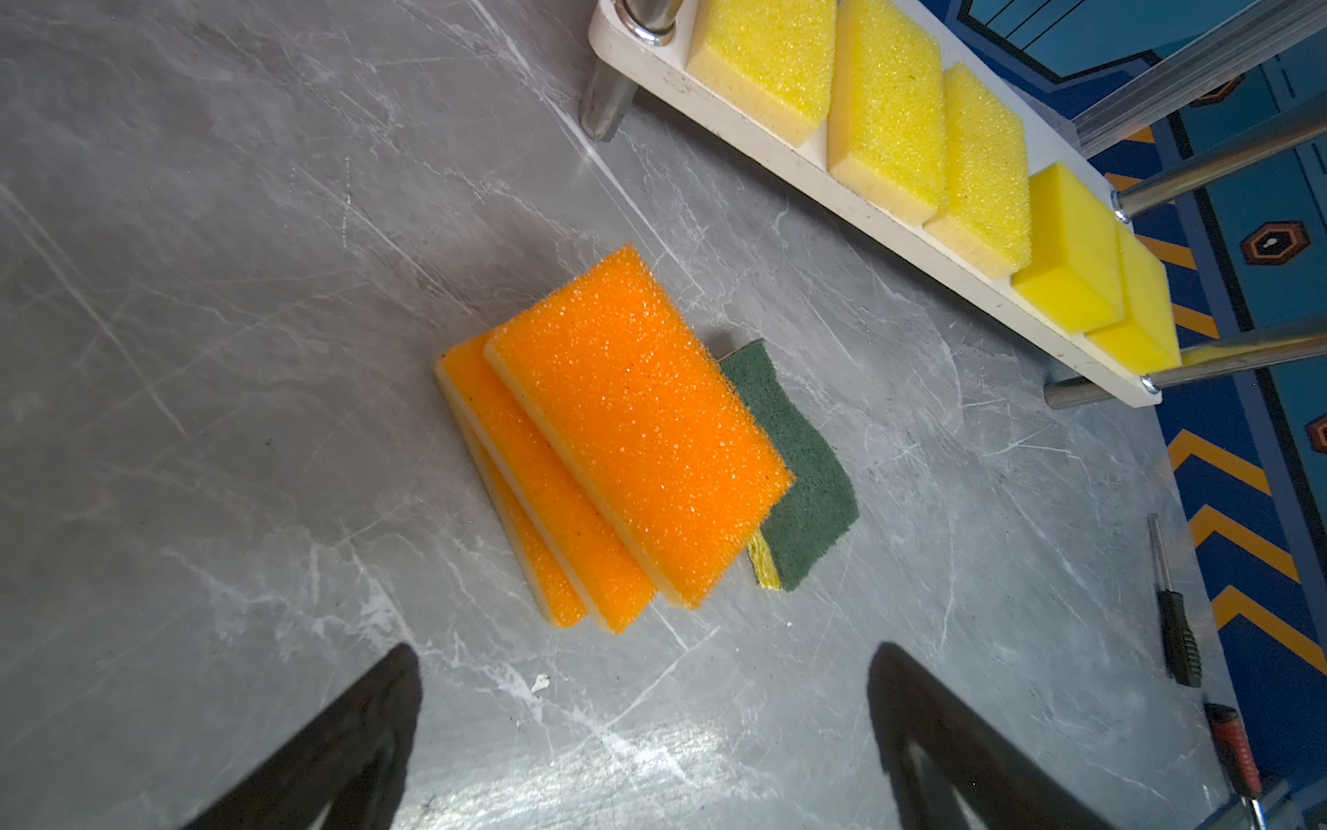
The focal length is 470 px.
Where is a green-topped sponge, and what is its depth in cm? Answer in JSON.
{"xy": [813, 517], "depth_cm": 24.7}
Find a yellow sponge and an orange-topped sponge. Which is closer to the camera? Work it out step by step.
Yellow sponge: pixel (762, 44), depth ~ 21.2 cm
Orange-topped sponge: pixel (610, 373), depth ~ 16.9 cm
Comparison: 16.9 < 21.2
Answer: orange-topped sponge
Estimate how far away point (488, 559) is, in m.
0.197
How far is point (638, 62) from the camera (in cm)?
21.4
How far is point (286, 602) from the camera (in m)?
0.166
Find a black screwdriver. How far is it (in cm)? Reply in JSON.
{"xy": [1177, 635], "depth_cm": 42.4}
